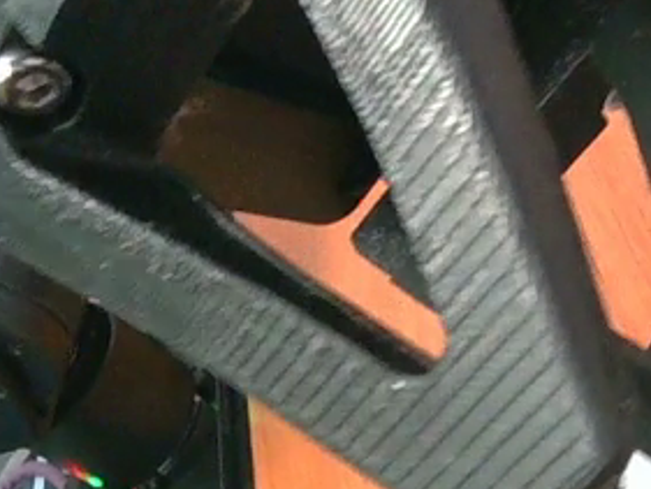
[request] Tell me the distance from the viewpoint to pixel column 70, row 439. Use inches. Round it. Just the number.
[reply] 14
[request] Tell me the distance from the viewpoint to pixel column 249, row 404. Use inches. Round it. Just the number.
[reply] 15
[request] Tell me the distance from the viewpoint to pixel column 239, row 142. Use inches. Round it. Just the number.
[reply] 5
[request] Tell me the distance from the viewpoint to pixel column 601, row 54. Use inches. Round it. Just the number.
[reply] 5
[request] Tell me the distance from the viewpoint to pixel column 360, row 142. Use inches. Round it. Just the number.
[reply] 6
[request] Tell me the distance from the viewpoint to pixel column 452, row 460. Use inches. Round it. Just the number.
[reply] 3
